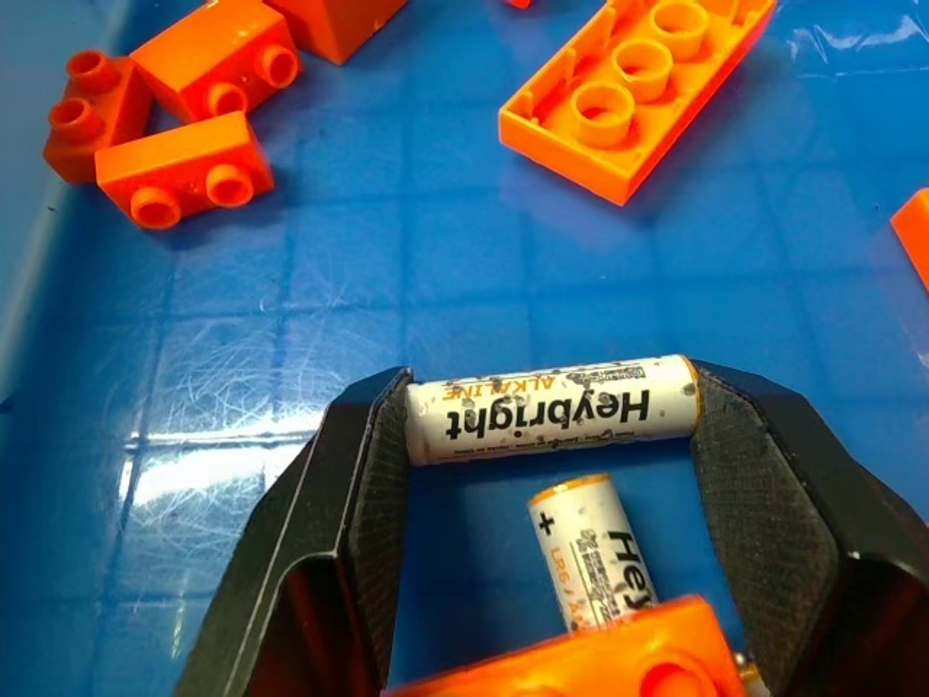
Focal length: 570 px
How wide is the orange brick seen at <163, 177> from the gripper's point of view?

1.7 cm

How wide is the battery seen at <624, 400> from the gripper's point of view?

1.3 cm

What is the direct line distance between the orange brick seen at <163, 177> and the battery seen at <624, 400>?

9.8 cm

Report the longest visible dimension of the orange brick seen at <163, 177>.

3.1 cm

